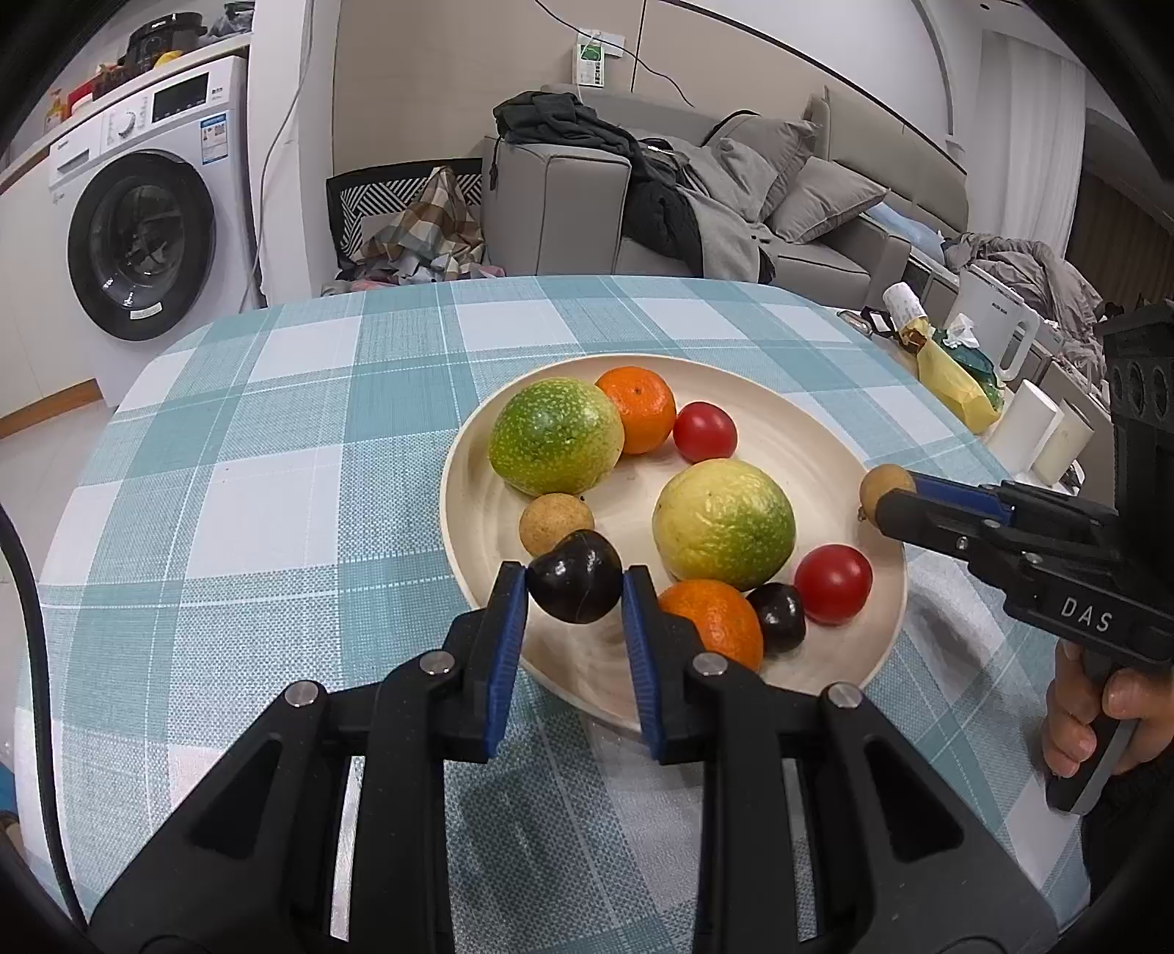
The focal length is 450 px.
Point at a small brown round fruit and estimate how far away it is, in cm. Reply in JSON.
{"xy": [552, 514], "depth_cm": 15.3}
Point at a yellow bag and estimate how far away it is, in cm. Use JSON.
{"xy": [939, 372], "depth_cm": 48.7}
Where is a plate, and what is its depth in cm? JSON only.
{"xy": [580, 664], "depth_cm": 13.7}
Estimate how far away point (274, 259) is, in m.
0.816
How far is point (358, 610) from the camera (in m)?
0.144
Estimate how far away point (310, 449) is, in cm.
19.9
